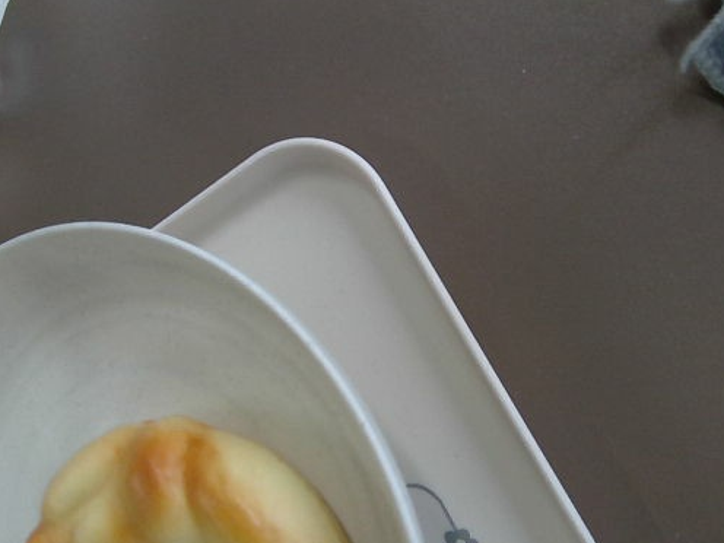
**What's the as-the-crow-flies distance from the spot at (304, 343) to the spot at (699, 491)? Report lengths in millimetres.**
About 123 mm

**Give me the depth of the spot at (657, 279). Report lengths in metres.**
About 0.198 m

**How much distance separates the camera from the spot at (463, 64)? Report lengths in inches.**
About 8.6 in

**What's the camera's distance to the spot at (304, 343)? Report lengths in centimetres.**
About 17.1 cm

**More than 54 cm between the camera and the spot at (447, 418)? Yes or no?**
No

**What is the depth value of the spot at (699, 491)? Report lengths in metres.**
About 0.193 m

